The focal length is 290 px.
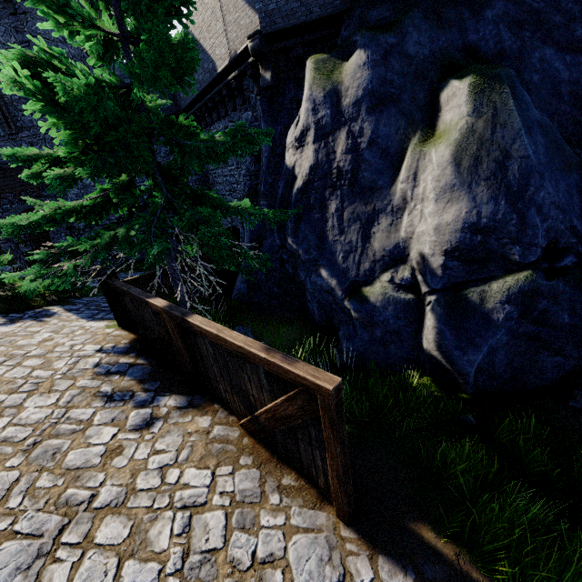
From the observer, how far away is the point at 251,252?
7617mm

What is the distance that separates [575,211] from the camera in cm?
573

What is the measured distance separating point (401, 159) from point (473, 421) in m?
5.69

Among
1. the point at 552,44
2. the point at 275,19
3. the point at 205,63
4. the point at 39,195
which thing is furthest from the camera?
the point at 39,195

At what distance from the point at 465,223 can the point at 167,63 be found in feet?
20.7

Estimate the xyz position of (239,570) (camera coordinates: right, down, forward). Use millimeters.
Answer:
(-486, 2646, 2754)

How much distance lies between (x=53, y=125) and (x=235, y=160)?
33.7ft

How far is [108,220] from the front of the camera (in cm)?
1791

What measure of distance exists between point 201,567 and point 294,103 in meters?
11.0

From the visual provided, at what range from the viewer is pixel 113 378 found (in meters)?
5.06

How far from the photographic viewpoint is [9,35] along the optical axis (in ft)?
49.1

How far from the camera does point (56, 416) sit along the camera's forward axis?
4254 mm

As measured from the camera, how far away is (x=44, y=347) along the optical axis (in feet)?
19.4

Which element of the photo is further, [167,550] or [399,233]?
[399,233]

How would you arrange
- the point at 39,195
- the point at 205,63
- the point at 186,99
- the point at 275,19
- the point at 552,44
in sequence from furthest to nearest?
1. the point at 39,195
2. the point at 186,99
3. the point at 205,63
4. the point at 275,19
5. the point at 552,44

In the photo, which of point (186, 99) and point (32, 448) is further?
point (186, 99)

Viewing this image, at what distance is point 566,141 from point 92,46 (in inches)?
402

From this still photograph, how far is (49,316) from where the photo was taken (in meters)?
7.71

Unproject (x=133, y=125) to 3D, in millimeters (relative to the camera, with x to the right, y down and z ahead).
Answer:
(-2933, -3069, 5410)

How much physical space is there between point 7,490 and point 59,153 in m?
4.83

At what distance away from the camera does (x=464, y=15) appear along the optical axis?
22.6ft

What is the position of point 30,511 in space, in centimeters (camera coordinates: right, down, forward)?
(-278, 236, 311)

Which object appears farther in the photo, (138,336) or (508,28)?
(508,28)
